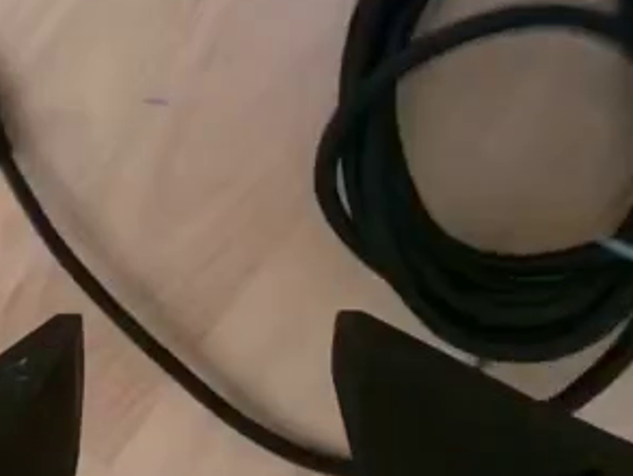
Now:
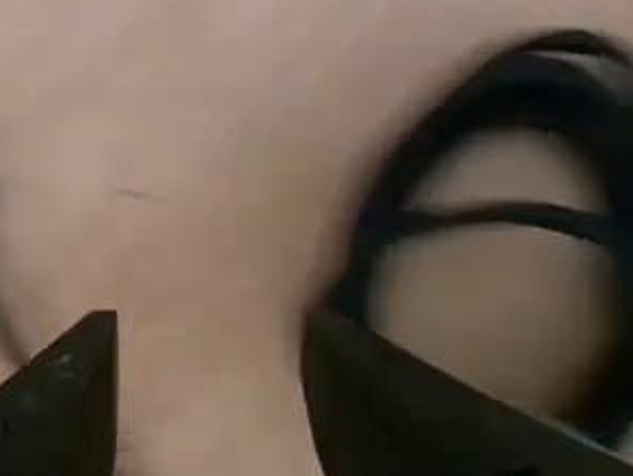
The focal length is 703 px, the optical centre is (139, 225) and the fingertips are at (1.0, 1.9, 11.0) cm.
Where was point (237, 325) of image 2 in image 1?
[271, 200]
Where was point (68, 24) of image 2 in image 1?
out of view
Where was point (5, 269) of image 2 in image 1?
[53, 196]
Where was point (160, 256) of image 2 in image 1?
[189, 153]
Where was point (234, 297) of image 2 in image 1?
[263, 176]
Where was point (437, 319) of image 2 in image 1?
[464, 145]
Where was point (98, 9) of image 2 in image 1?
out of view
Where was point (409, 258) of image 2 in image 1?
[423, 86]
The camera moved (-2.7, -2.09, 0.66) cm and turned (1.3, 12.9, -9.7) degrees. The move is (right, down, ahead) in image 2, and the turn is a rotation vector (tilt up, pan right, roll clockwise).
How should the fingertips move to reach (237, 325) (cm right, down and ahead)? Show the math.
In image 1: (271, 200)
Lens distortion: small
Without the rotation = (271, 200) rotated by (-1.3, -12.9, 9.7) degrees = (113, 225)
Parallax in x = 113 − 237 = -124 px
Pixels from centre = 113 − 139 = -26 px
Depth = (focal length × move right − pixels from centre × move ahead) / parallax = (703 × (-2.7) − (-26) × 0.66) / (-124) = (-1898.1 − (-17.16)) / (-124) = -1880.94 / (-124) = 15.2 cm
Right of the camera = (x − centre x) × depth / focal length = (237 − 139) × 15.2 / 703 = 2.1 cm
Down from the camera = (y − centre y) × depth / focal length = (325 − 225) × 15.2 / 703 = 2.2 cm
Offset = (right, down, depth) − fingertips = (2.1, 2.2, 15.2) − (1.0, 1.9, 11.0) = (1.1, 0.3, 4.2) cm
Between the fingers? no
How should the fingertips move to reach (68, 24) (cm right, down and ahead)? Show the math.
In image 1: out of view, so can't triangulate
Depth by eye ≈ 15.3 cm
Right of the camera = (x − centre x) × depth / focal length = (68 − 139) × 15.3 / 703 = -1.5 cm
Down from the camera = (y − centre y) × depth / focal length = (24 − 225) × 15.3 / 703 = -4.4 cm
Offset = (right, down, depth) − fingertips = (-1.5, -4.4, 15.3) − (1.0, 1.9, 11.0) = (-2.5, -6.3, 4.3) cm
Between the fingers? no
